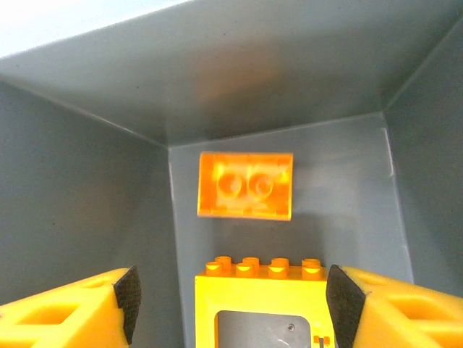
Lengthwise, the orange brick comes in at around 4.7 cm.
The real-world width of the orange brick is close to 3.3 cm.
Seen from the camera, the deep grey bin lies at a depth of 10.3 cm.
